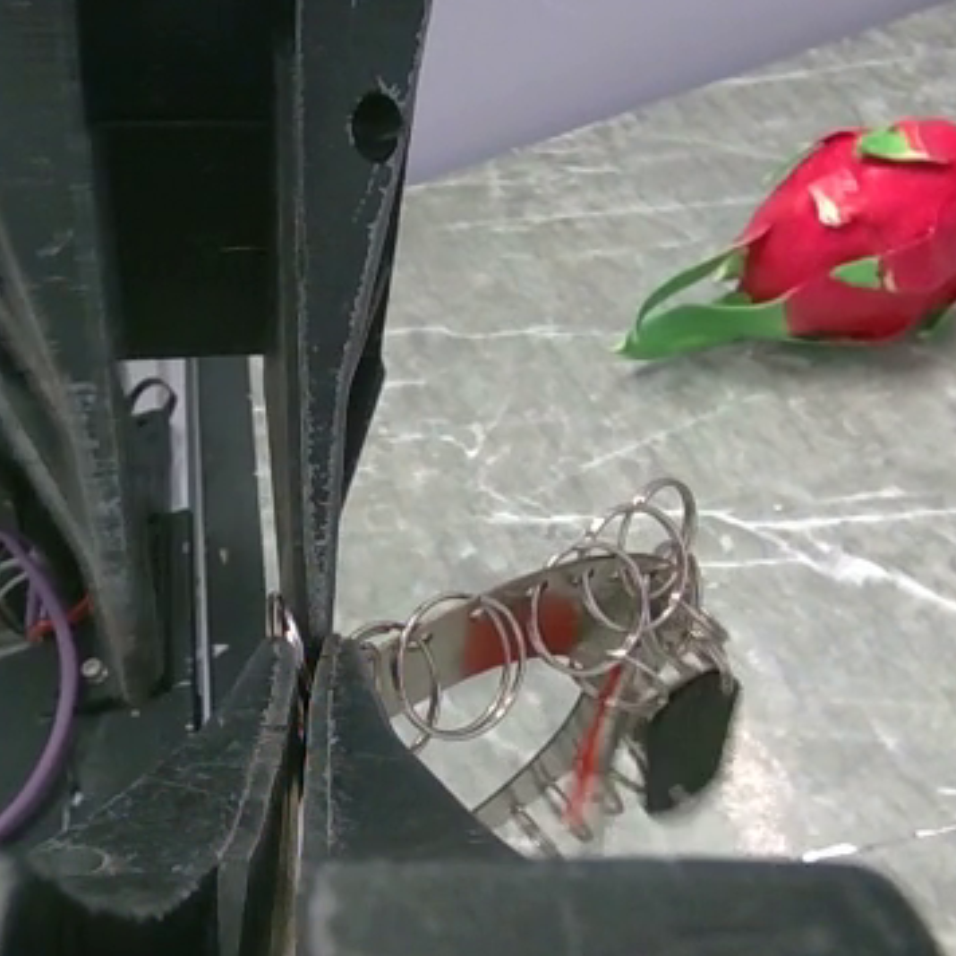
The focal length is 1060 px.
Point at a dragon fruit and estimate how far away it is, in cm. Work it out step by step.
Position in the image: (871, 240)
Opposite edges: (809, 151), (823, 338)
Apparent size = √((823 - 809)² + (338 - 151)²) = 188 px
Real size ≈ 8.6 cm
Depth = focal length · real size / apparent size = 1060 · 8.6 / 188 = 48.5 cm
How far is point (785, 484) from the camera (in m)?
0.478
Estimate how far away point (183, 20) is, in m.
0.158
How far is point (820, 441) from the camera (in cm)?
48.7
